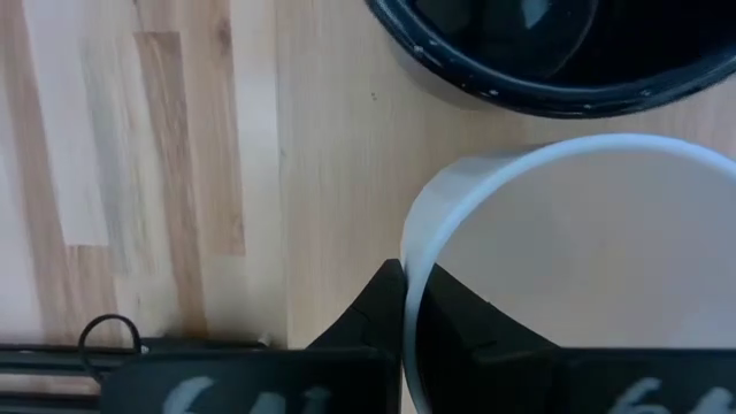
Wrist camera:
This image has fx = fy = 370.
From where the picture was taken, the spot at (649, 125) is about 6.1 in away.
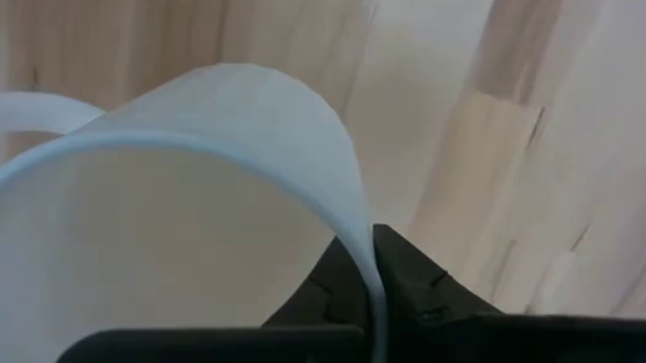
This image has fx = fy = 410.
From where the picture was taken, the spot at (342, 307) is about 2.5 in away.
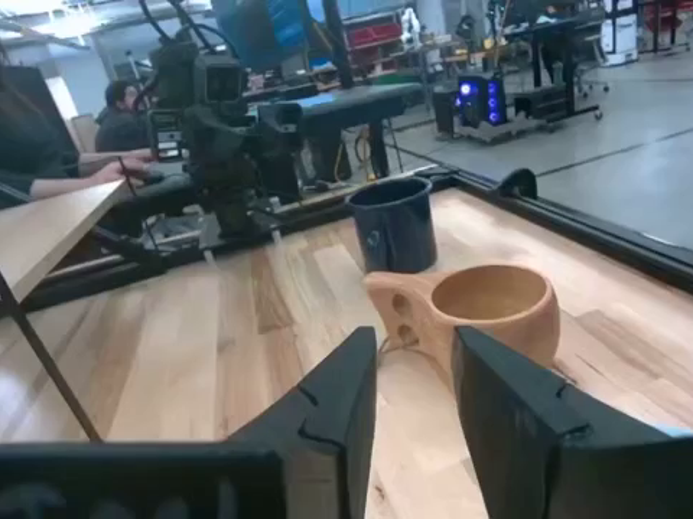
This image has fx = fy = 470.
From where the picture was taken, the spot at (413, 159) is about 189.4 in away.
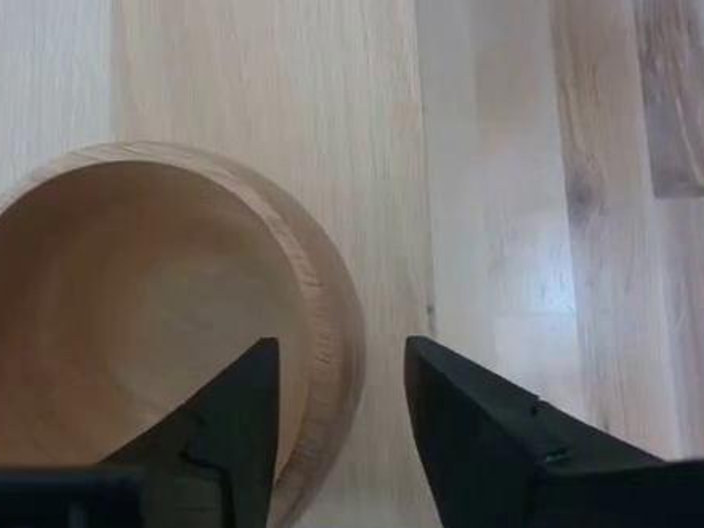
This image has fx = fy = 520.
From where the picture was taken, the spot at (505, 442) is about 2.6 in away.
